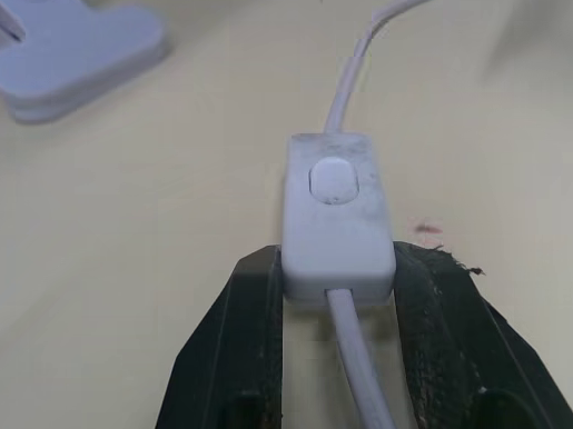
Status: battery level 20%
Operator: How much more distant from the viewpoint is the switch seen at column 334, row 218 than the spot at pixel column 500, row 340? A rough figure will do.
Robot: 3 cm.
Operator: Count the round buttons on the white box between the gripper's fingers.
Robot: one
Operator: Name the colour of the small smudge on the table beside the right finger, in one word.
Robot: red
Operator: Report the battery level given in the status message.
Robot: 20%
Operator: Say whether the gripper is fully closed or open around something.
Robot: open around something
